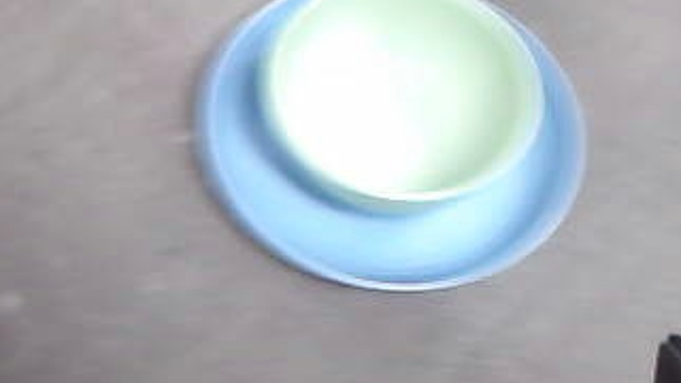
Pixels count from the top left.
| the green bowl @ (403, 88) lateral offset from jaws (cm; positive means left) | -5.6 |
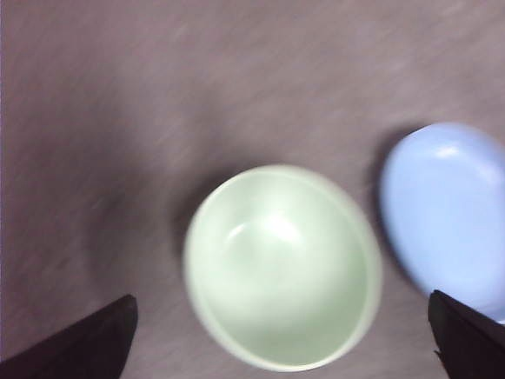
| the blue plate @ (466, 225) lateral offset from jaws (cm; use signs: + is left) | -18.3 |
